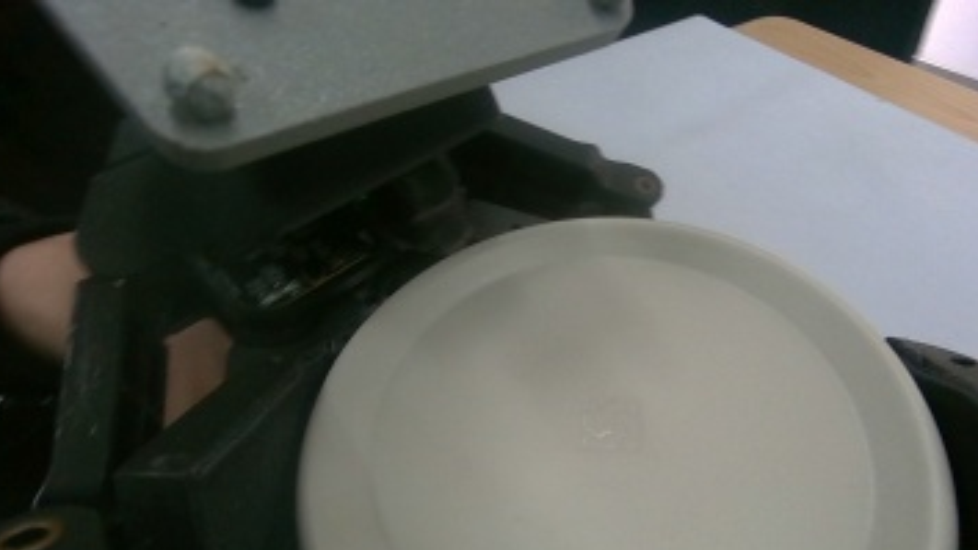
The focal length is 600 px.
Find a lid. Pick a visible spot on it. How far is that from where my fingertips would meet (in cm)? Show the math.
Where the fingertips would meet: pixel (596, 366), depth ≈ 11.2 cm
Lid: pixel (625, 471), depth ≈ 7.1 cm
Ahead = object depth - fingertip depth = 7.1 - 11.2 = -4.1 cm
Right of the fingertips ≈ 0.0 cm
Down from the fingertips ≈ 1.0 cm
Straight-line distance = sqrt(ahead^2 + right^2 + down^2) = sqrt((-4.1)^2 + 0.0^2 + 1.0^2) = 4.2 cm
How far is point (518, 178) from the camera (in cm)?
12.9
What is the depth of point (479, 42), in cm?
7.4
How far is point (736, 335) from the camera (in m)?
0.081
